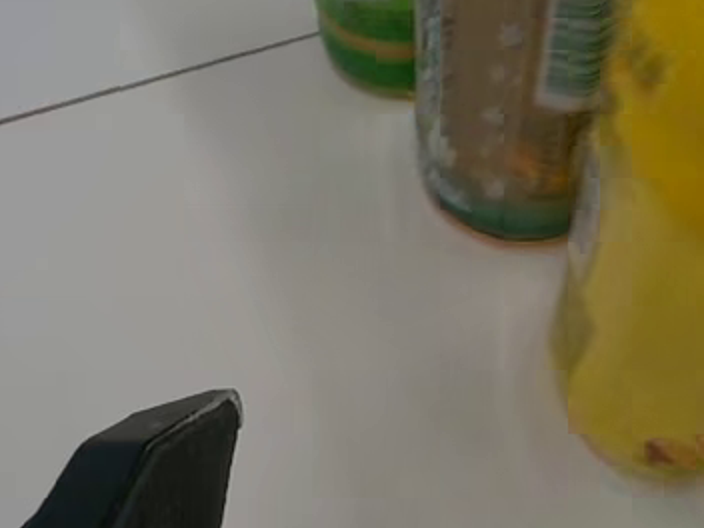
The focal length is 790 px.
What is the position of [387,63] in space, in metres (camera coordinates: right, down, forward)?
(0.012, -0.065, 0.266)

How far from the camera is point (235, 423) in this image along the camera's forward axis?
103 millimetres

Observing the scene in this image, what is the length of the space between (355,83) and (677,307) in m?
0.171

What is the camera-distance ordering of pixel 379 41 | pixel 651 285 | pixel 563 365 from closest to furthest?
1. pixel 651 285
2. pixel 563 365
3. pixel 379 41

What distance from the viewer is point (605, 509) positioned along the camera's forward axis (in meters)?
0.177

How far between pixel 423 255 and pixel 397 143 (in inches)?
1.89

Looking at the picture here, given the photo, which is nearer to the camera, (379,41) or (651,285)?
(651,285)

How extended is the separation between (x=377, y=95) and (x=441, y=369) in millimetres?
111

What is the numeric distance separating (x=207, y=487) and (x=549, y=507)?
4.49 inches

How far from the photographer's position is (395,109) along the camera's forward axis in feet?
0.895

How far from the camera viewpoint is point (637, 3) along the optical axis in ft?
0.385

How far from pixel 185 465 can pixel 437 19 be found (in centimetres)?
13.9

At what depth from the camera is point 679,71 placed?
108 millimetres

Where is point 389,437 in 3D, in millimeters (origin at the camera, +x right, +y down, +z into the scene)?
(10, 43, 196)

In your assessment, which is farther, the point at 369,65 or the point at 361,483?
the point at 369,65

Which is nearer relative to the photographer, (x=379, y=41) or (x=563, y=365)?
(x=563, y=365)

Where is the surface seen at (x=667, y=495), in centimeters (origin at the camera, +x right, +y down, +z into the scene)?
(7.5, 5.5, 17.7)

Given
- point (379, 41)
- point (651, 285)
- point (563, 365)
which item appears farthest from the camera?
point (379, 41)

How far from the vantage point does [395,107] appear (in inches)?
10.76

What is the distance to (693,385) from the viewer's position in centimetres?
14.8

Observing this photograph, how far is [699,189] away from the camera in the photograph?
0.373ft

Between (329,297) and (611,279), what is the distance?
0.096 metres

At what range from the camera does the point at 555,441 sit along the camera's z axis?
19.0 cm
